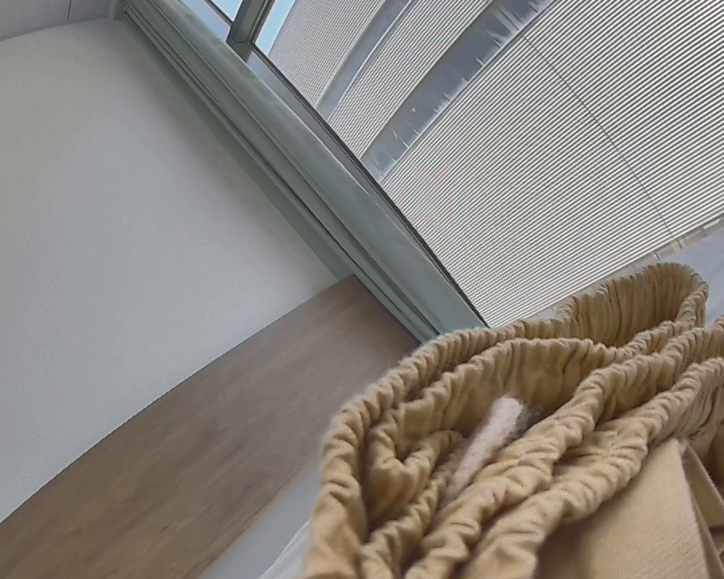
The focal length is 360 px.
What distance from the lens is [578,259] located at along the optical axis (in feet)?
3.084

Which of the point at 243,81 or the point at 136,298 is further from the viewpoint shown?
the point at 243,81

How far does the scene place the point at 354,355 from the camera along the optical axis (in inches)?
46.15

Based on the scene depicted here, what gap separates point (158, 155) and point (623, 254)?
1.604 meters

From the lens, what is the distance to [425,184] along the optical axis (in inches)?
46.63

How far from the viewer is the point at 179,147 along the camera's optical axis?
1350 mm

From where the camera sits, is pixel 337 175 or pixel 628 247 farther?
pixel 337 175

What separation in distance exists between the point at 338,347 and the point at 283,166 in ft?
2.249

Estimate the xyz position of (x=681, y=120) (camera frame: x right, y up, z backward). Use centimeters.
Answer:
(75.2, 45.9, -65.0)

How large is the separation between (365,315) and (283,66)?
1.062 meters

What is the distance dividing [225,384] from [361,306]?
1.835 ft

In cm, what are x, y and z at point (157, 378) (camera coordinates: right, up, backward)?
(-56.3, -22.2, -89.6)

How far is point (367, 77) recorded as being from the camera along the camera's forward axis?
3.864 ft

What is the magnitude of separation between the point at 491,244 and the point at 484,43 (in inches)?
23.64

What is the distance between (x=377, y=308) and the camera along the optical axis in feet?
4.342

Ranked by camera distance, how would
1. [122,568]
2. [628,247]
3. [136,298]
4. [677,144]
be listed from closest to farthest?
[122,568], [677,144], [628,247], [136,298]

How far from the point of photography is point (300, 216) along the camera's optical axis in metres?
1.373

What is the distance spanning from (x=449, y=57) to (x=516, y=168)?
0.391 meters

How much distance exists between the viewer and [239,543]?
2.357ft

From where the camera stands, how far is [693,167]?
2.182 feet

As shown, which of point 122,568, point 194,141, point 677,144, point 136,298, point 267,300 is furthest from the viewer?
point 194,141

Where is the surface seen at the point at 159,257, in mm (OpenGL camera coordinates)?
(-640, 117, -1083)

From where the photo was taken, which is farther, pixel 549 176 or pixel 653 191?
pixel 549 176
